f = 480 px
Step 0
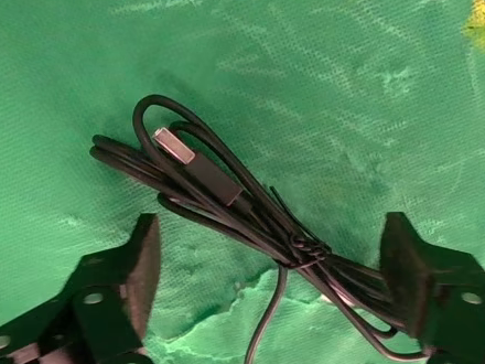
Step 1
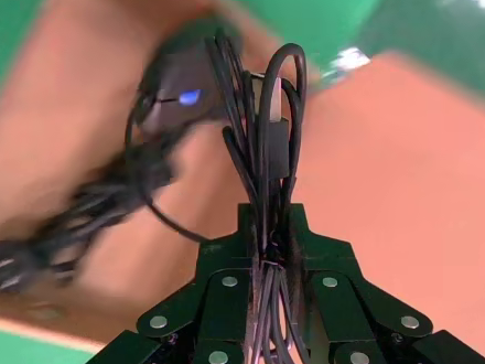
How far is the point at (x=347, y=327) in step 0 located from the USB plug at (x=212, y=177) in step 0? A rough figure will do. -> about 9cm
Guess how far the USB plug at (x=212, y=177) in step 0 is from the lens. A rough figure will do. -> about 14cm
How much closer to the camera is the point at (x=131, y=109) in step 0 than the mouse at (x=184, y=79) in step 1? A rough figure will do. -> 18cm
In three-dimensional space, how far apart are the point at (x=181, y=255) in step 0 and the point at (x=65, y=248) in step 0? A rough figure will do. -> about 4cm
